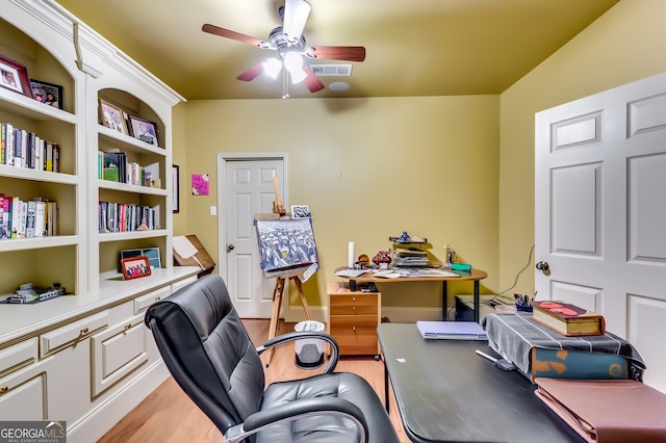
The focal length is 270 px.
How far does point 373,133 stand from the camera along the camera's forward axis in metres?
3.18

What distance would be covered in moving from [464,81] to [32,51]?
3.46m

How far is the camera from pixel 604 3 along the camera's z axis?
1.78m

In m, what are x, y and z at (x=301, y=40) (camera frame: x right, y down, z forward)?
(-0.22, -1.26, 1.87)

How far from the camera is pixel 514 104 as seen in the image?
2.88 metres

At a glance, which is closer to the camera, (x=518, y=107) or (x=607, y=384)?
(x=607, y=384)

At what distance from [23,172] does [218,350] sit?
1.43 metres

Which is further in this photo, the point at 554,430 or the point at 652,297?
the point at 652,297

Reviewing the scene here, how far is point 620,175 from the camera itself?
1.56m

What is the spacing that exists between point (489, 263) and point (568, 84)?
1.89 m

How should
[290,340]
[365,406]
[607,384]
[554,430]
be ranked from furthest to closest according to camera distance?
[290,340] > [365,406] > [607,384] > [554,430]

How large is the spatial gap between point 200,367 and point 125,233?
5.30 feet

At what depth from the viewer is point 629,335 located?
1.53 metres

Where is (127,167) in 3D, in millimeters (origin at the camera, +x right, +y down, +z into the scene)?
(-1624, -424, 2121)

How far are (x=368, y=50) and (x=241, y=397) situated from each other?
2.54 metres

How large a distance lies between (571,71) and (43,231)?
3.92 m

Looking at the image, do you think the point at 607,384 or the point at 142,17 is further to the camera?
the point at 142,17

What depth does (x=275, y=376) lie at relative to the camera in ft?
7.13

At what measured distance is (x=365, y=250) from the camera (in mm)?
3223

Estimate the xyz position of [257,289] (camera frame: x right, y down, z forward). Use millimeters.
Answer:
(-932, 842, 3316)

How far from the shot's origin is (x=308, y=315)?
2576mm

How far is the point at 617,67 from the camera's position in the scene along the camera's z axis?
1.83 meters

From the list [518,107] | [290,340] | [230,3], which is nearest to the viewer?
[290,340]
